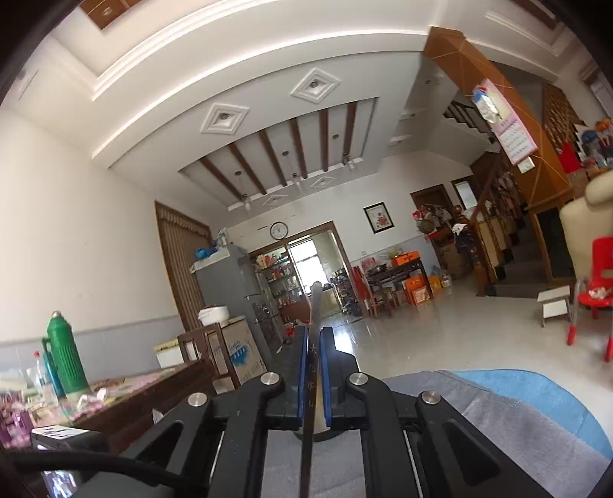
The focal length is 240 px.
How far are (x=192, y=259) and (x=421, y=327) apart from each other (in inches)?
119.86

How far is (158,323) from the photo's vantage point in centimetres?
183.3

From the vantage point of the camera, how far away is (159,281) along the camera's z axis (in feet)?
6.79

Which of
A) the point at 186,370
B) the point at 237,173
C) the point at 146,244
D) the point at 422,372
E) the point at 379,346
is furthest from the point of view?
the point at 237,173

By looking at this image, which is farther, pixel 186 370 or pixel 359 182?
pixel 359 182

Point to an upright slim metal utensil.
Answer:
[314,306]

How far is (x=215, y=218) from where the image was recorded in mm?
3915

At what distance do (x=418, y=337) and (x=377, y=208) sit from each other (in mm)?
2955

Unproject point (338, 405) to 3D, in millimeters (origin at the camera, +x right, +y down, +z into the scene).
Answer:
(10, 47, 73)

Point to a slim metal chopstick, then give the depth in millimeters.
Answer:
[313, 344], 113 millimeters

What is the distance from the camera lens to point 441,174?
4.34m

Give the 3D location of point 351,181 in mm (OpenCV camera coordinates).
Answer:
(845, -1809, 4515)

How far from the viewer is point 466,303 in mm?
2495

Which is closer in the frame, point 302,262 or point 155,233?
point 155,233

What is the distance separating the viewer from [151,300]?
1.84 meters

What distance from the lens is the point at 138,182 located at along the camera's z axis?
197.8 cm

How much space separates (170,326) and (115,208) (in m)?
1.29

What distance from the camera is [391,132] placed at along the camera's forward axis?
9.942 ft

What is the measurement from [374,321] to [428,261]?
173.8 cm
